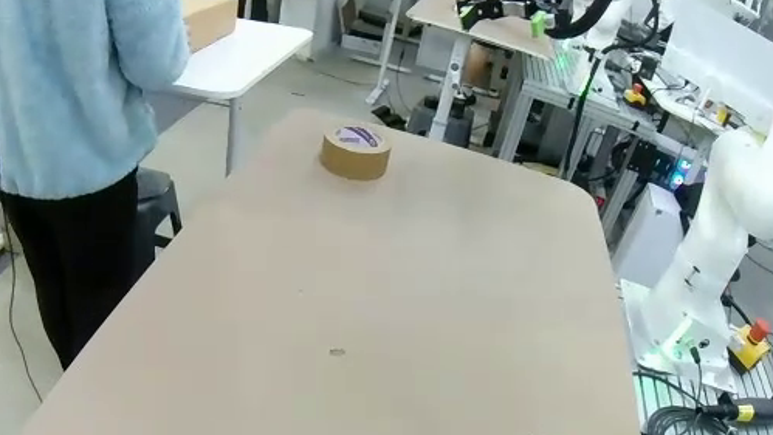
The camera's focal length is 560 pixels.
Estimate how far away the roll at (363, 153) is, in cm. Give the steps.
Real span ≈ 10.3 cm
Endpoints: (322, 144), (387, 159)
Span in the image = √((387 - 322)² + (159 - 144)²) = 67 px
Distance from the camera = focal length × real span / span in the image = 560 × 10.3 / 67 = 86.1 cm
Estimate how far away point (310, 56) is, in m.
3.80
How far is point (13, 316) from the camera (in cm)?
160.5
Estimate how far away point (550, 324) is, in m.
0.67
